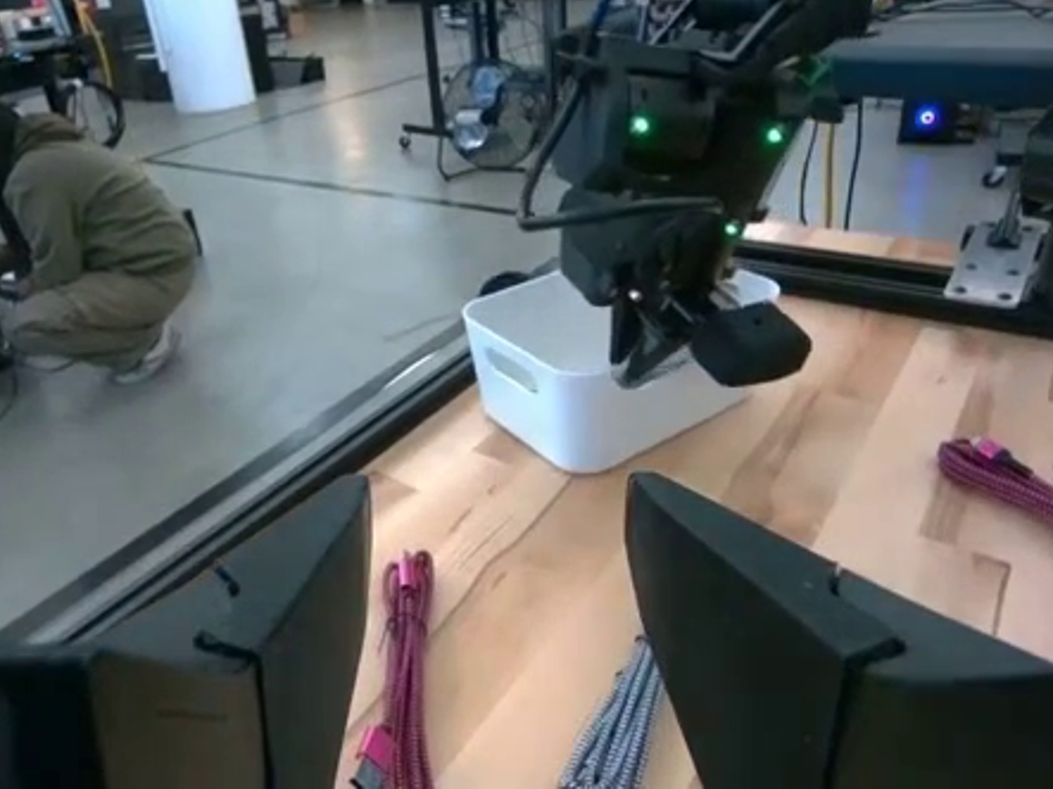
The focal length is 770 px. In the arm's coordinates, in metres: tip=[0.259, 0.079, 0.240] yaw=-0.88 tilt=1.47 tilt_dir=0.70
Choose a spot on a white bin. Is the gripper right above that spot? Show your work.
White bin: at (576, 386)
Spot straight below the gripper: below the picture
Gap right in the picture ≈ 0.071 m
Gap up in the picture ≈ 0.323 m
Picture right, in the arm's axes = (cos(yaw), sin(yaw)) = (cos(-0.88), sin(-0.88)) = (0.637, -0.771)
Picture up, in the arm's axes = (-sin(yaw), cos(yaw)) = (0.771, 0.637)
Move = gap right × picture right + gap up × picture up = 0.071 × (0.637, -0.771) + 0.323 × (0.771, 0.637) = (0.294, 0.151) m
New position = tip + move = (0.259, 0.079) + (0.294, 0.151) = (0.553, 0.230) m
Length of the move = √(0.294² + 0.151²) = 0.331 m
Lined up (within 0.02 m)? 0.331 ≥ 0.02, so no
